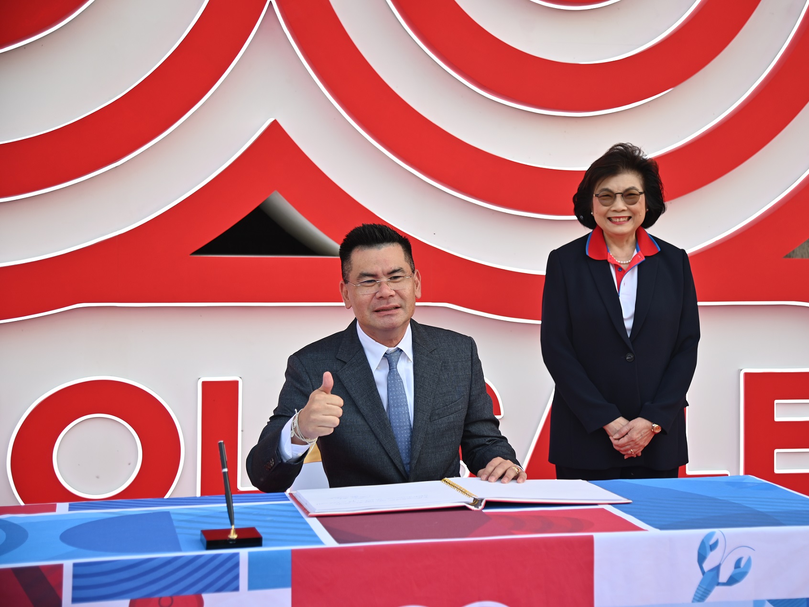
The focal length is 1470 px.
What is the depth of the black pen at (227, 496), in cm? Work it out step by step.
Edge pixels: (222, 440), (233, 539)
Physical size parallel to the image plane ≈ 17.7 cm
Size in the image = √((233 - 222)² + (539 - 440)²) = 100 px
Distance = focal length × physical size / size in the image = 1470 × 17.7 / 100 = 260.2 cm
